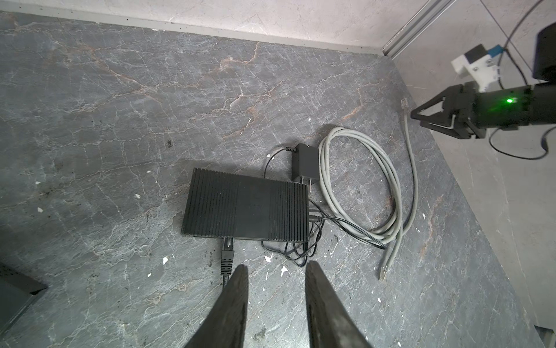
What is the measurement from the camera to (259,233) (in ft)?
0.69

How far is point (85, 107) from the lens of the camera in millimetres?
215

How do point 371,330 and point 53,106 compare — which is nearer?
point 53,106

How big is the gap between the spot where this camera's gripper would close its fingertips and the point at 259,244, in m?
0.15

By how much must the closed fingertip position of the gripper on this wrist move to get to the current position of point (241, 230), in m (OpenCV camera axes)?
(-0.037, 0.013, 0.110)

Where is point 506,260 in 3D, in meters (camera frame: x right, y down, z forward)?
(0.541, 0.211, 0.459)

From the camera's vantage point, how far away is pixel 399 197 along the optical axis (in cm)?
36.3

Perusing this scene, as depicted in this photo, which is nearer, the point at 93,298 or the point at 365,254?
the point at 93,298

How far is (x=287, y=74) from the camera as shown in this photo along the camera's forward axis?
36.1 cm

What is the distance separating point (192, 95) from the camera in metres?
0.27

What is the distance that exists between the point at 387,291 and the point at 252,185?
0.26 metres

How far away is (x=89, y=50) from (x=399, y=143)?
0.55 m

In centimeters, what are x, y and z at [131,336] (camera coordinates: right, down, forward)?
(-12.8, 14.1, 17.1)

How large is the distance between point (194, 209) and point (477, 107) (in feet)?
1.51

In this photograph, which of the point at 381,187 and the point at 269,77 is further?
the point at 381,187

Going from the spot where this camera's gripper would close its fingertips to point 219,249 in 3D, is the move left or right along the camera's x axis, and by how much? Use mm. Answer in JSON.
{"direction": "left", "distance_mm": 65}

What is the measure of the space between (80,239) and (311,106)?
0.34 m

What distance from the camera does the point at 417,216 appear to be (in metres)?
0.38

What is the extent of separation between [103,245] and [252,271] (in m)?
0.15

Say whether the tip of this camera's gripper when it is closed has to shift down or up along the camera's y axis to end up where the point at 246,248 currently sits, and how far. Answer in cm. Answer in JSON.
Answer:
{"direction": "down", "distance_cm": 4.2}

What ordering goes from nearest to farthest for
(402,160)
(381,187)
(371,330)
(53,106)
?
(53,106) < (371,330) < (381,187) < (402,160)

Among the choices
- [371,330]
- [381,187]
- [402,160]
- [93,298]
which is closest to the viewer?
[93,298]

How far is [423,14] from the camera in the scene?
1.632 feet

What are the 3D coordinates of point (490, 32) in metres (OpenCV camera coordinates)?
(0.471, -0.273, 0.427)

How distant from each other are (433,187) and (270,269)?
16.14 inches

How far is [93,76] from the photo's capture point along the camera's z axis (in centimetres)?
22.8

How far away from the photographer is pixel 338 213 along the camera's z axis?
0.973ft
